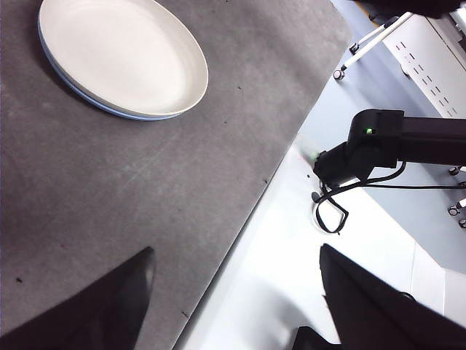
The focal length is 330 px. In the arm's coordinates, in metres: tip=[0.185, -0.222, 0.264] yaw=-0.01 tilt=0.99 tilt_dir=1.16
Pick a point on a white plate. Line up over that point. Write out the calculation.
White plate: at (119, 55)
Spot straight below the gripper: (106, 323)
Gap right in the image ≈ -0.046 m (measured in the arm's xy plane; from this camera angle, the point appears right of the landing spot)
Gap up in the image ≈ 0.308 m
Image right, in the arm's axes = (cos(yaw), sin(yaw)) = (cos(-0.01), sin(-0.01)) = (1.000, -0.010)
Image up, in the arm's axes = (-sin(yaw), cos(yaw)) = (0.010, 1.000)
Move = gap right × image right + gap up × image up = -0.046 × (1.000, -0.010) + 0.308 × (0.010, 1.000) = (-0.043, 0.308) m
New position = tip + move = (0.185, -0.222) + (-0.043, 0.308) = (0.142, 0.086) m
Length of the move = √((-0.043)² + 0.308²) = 0.311 m
Lined up to begin with (within 0.02 m)? 0.311 ≥ 0.02, so no
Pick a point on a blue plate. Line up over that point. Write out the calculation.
Blue plate: at (72, 86)
Spot straight below the gripper: (106, 323)
Gap right in the image ≈ -0.084 m
Gap up in the image ≈ 0.225 m
Image right, in the arm's axes = (cos(yaw), sin(yaw)) = (cos(-0.01), sin(-0.01)) = (1.000, -0.010)
Image up, in the arm's axes = (-sin(yaw), cos(yaw)) = (0.010, 1.000)
Move = gap right × image right + gap up × image up = -0.084 × (1.000, -0.010) + 0.225 × (0.010, 1.000) = (-0.082, 0.226) m
New position = tip + move = (0.185, -0.222) + (-0.082, 0.226) = (0.103, 0.004) m
Length of the move = √((-0.082)² + 0.226²) = 0.240 m
Lined up to begin with (within 0.02 m)? 0.240 ≥ 0.02, so no
